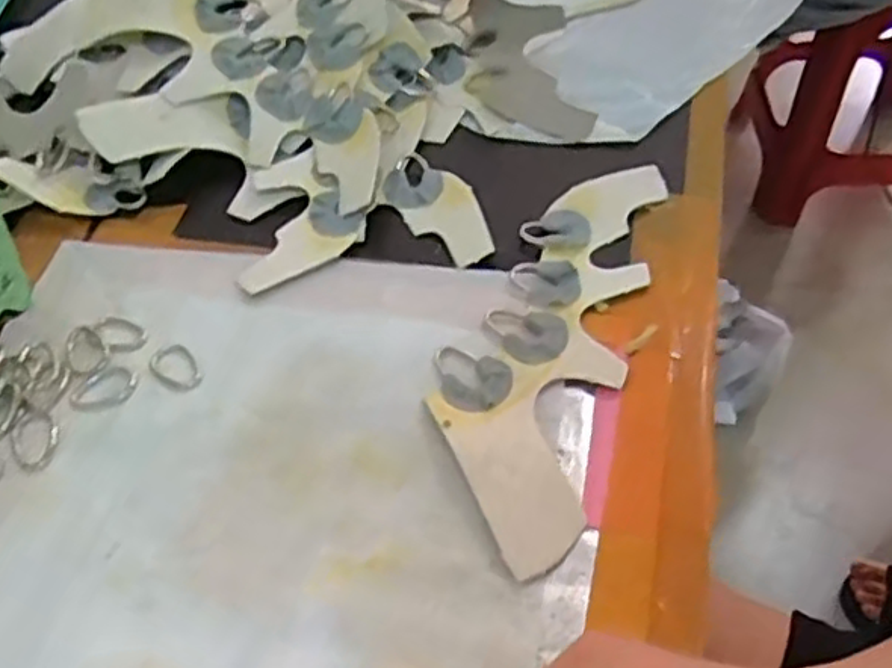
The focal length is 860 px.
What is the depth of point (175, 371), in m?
0.395
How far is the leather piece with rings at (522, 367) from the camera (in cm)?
40.2
